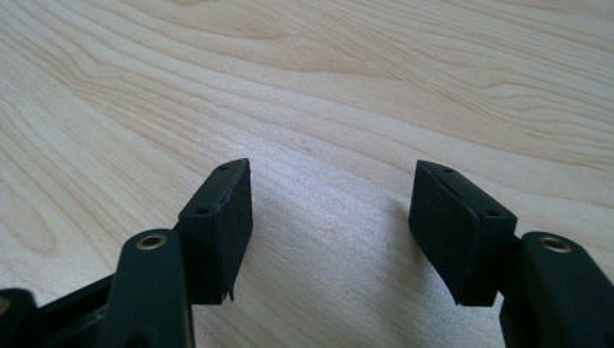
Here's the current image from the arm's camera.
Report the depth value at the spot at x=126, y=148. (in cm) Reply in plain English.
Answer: I'd estimate 12.2 centimetres.
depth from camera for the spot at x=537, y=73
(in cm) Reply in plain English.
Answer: That's 14.2 centimetres.
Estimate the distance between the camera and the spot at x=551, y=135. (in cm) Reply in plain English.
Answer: Roughly 12.5 centimetres from the viewpoint.
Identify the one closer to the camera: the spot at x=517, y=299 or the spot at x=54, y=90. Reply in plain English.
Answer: Pretty sure it's the spot at x=517, y=299.
